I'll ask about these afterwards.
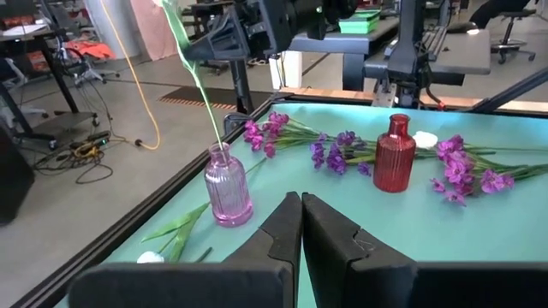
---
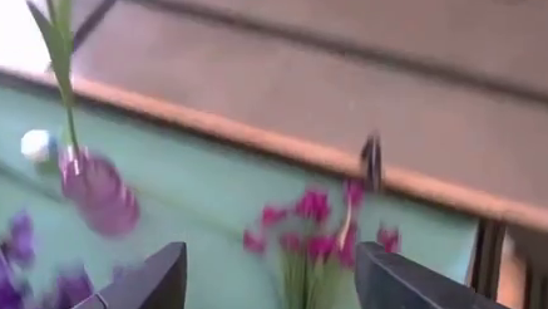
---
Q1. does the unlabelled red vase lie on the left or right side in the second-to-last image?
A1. right

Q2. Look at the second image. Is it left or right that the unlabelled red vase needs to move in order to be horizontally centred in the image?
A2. right

